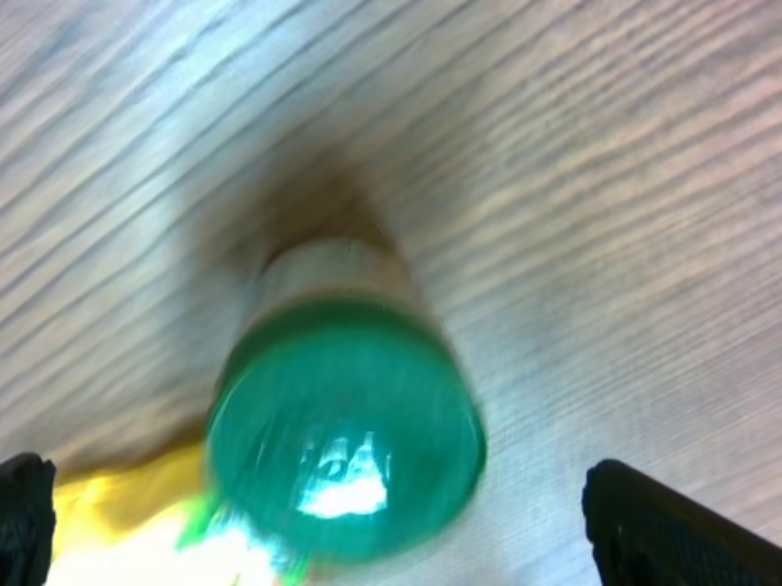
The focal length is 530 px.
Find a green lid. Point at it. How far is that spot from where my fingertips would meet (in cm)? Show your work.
Where the fingertips would meet: pixel (331, 484), depth ≈ 9.5 cm
Green lid: pixel (346, 438), depth ≈ 11.0 cm
Forward = object depth - fingertip depth = 11.0 - 9.5 = 1.5 cm
Right of the fingertips ≈ 0.3 cm
Down from the fingertips ≈ -0.4 cm
Total distance = √(forward² + right² + down²) = √(1.5² + 0.3² + (-0.4)²) = 1.6 cm
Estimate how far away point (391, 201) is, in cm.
18.5
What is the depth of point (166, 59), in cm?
16.8
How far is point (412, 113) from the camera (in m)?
0.176
